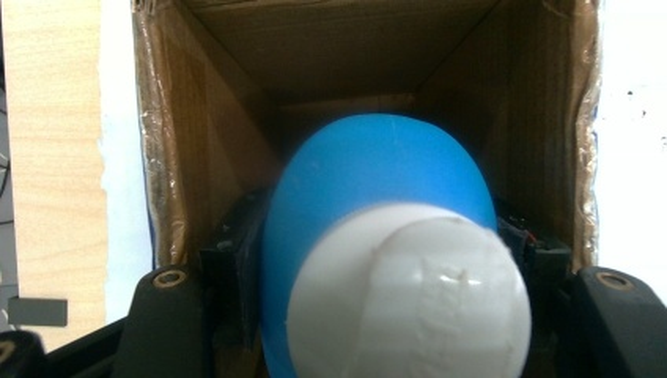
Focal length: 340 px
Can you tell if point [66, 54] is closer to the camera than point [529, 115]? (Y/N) N.
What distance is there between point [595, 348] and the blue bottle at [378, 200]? Roughly 0.046 metres.
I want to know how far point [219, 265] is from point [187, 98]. Roughly 0.048 metres.
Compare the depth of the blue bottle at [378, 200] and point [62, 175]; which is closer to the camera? The blue bottle at [378, 200].
